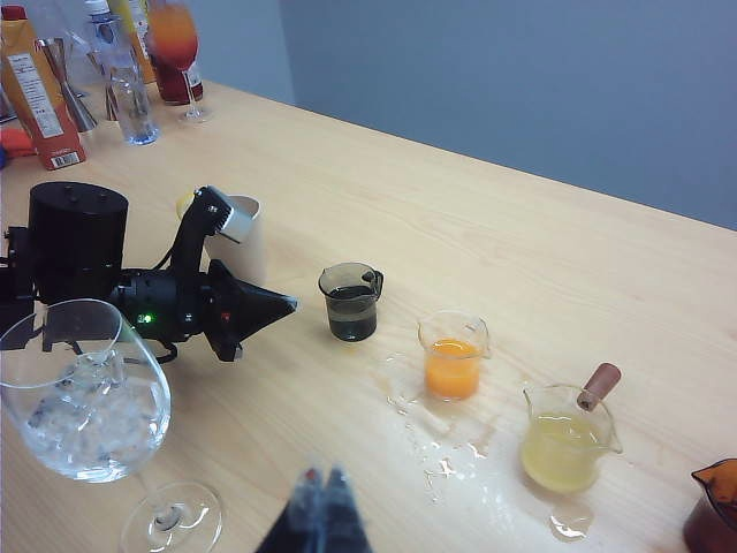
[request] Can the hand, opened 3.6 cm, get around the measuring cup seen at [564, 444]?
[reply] No
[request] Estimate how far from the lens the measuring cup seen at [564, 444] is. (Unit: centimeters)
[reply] 40.7 cm
